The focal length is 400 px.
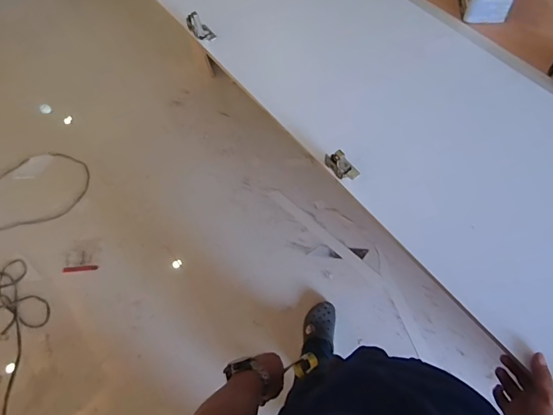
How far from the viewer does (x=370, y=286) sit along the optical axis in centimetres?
146.9

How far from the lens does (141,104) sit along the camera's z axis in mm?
2017

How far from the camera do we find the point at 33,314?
1.568 metres

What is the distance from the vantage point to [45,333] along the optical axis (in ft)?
5.035

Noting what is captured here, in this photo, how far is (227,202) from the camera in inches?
63.61

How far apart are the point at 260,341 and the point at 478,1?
3.968 feet

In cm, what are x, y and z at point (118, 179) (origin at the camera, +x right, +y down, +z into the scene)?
(-69.2, -12.6, 182.7)

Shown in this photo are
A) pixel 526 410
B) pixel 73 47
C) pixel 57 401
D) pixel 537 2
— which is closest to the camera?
pixel 526 410

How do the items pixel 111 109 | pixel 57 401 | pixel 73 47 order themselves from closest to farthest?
pixel 57 401, pixel 111 109, pixel 73 47

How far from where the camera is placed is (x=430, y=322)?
1.384 metres

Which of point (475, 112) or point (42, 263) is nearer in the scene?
point (475, 112)

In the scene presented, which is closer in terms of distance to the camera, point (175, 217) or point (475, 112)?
point (475, 112)

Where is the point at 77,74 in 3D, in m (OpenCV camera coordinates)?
(-1.065, -0.720, 2.198)

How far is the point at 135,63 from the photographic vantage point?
217.3 centimetres

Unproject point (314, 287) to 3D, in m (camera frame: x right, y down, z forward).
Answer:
(0.142, 0.288, 1.488)

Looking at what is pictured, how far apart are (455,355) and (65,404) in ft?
4.401

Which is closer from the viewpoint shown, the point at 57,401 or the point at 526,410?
the point at 526,410

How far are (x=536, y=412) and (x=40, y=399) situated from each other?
153.7 cm

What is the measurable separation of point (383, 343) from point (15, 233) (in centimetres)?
152.1

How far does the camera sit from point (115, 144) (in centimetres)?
192.7

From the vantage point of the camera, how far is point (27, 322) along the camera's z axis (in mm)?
1556

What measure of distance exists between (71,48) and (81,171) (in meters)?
0.847

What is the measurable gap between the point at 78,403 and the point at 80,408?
1.8cm
